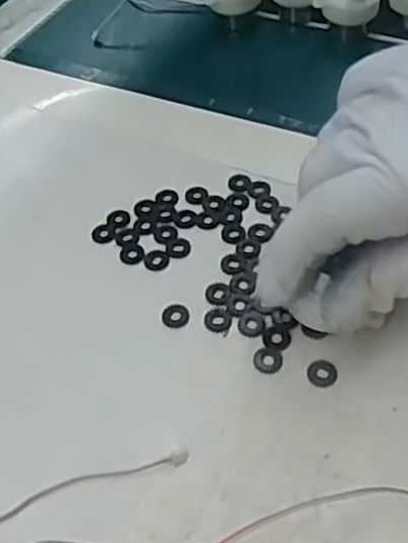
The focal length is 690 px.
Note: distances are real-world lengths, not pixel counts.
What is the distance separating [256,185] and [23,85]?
0.508 feet

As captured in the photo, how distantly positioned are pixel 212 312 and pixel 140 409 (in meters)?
0.047

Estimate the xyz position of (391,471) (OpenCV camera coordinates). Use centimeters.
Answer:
(6.1, 6.5, 23.1)

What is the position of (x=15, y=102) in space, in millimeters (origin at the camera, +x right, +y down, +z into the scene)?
(-103, -92, 372)

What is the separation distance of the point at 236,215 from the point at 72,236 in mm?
74

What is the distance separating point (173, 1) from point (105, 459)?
0.302 metres

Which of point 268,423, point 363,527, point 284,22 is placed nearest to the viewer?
point 363,527

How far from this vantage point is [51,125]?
35.8 cm

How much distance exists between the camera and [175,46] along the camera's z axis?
399 mm

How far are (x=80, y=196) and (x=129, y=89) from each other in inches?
3.22

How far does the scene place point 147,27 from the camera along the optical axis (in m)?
0.415

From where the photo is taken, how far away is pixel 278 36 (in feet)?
1.314

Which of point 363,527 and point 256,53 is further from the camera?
point 256,53

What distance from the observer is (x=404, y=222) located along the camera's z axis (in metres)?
0.216

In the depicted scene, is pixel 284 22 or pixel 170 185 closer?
pixel 170 185

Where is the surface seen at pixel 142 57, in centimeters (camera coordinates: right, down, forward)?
(-3.6, -12.5, 39.5)

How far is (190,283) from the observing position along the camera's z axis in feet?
0.934

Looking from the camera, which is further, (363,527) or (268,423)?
(268,423)

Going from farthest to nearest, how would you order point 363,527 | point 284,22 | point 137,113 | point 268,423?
point 284,22
point 137,113
point 268,423
point 363,527

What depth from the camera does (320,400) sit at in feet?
0.820

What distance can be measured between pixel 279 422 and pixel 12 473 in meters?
0.093

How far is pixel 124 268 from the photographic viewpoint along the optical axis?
0.294 metres

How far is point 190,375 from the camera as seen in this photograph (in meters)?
0.260
